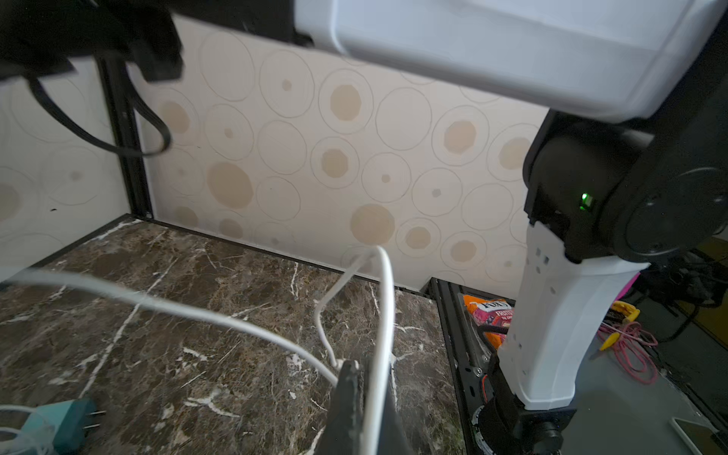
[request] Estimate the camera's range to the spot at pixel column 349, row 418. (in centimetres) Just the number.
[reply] 6.5
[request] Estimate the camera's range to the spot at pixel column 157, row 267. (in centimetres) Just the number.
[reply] 47.0
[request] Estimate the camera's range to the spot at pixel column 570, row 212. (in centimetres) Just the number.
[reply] 16.9
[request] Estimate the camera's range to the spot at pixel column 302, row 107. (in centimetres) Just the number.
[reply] 48.6
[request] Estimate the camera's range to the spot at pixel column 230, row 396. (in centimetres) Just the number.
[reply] 33.6
